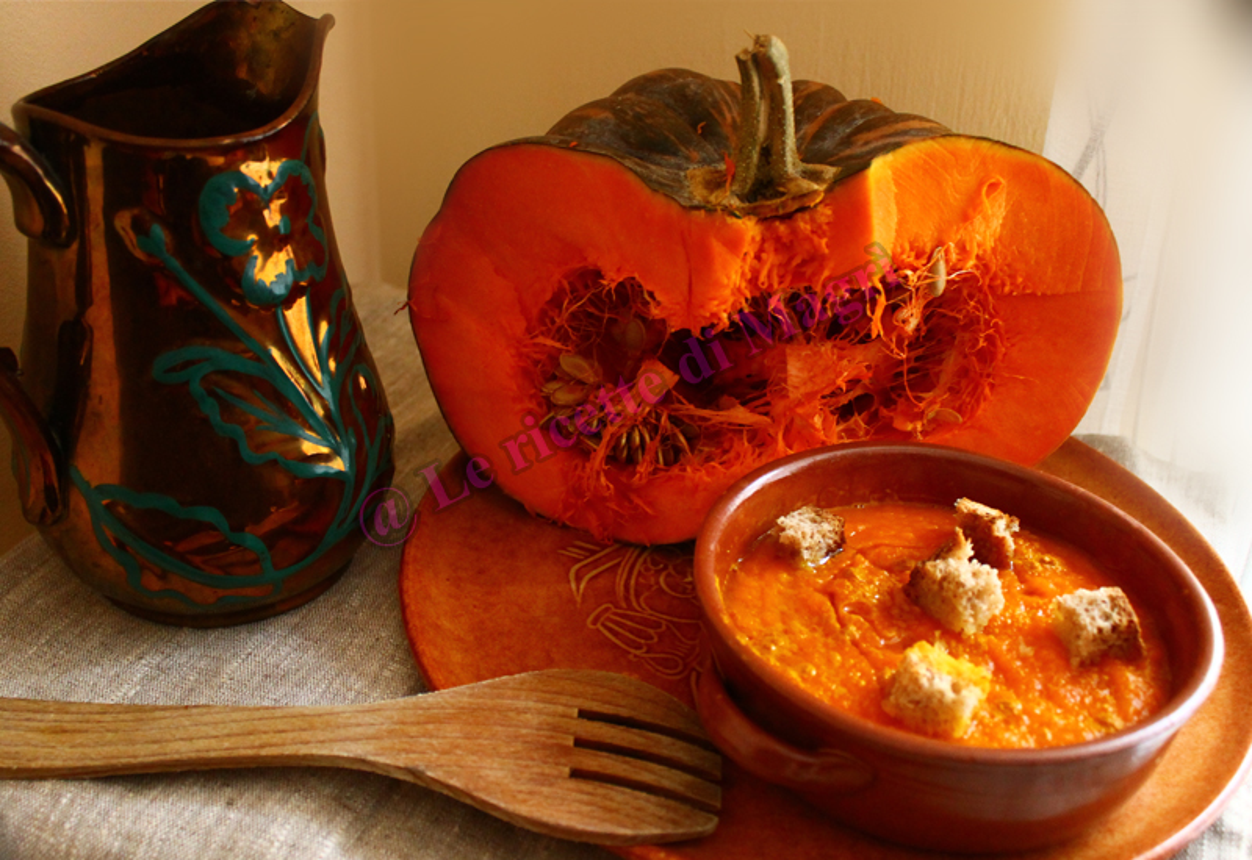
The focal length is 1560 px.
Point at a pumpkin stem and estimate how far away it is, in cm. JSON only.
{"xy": [772, 136], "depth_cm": 46.2}
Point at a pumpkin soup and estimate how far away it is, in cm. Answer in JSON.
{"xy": [950, 626], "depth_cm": 41.6}
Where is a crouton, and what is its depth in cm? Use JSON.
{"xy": [956, 588], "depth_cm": 41.1}
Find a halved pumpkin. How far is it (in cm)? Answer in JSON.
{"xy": [755, 293], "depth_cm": 46.8}
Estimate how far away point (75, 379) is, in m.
0.429
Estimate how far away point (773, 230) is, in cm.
45.7
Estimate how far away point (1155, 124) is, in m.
0.529
